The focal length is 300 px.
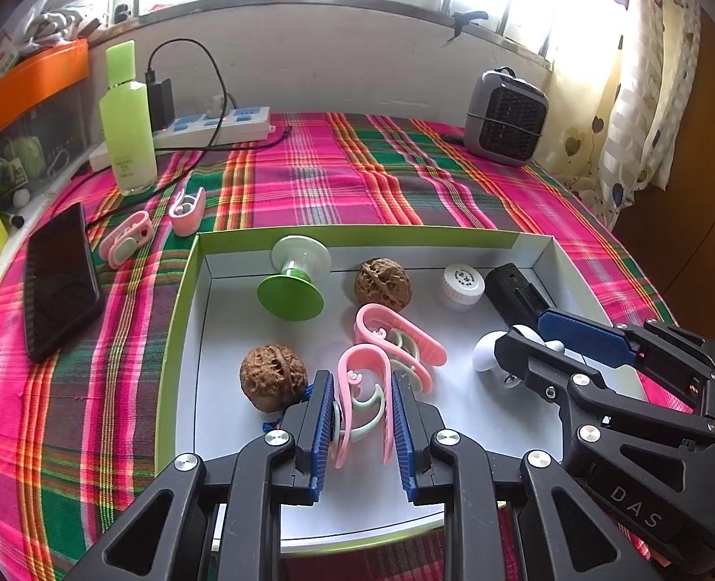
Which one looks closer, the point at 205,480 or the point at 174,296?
the point at 205,480

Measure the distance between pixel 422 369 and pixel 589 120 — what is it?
2.433 ft

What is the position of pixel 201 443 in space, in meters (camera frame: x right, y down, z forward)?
(-0.068, 0.066, 0.107)

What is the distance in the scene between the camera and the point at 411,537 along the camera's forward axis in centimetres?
6.8

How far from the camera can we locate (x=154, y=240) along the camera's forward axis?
186mm

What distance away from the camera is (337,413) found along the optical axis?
0.108m

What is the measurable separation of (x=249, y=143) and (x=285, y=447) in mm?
342

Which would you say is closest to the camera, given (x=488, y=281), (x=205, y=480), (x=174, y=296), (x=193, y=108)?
(x=205, y=480)

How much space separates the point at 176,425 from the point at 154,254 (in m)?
0.133

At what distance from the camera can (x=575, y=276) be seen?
0.171 metres

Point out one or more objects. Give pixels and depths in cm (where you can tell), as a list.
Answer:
- black block (515,291): 16.9 cm
- pink clip (360,401): 12.4 cm
- green bottle (128,116)
- white cap (464,283): 16.6 cm
- power strip (213,124): 29.4 cm
- grey heater (505,116): 32.3 cm

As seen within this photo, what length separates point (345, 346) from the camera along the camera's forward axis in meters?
0.152

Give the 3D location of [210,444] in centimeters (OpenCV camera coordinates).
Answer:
(-6.4, 6.6, 10.7)

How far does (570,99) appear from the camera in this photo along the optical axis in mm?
449

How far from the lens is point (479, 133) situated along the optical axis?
0.344m

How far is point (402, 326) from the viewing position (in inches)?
5.69

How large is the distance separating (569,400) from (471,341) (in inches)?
3.30

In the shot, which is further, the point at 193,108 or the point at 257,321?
the point at 193,108
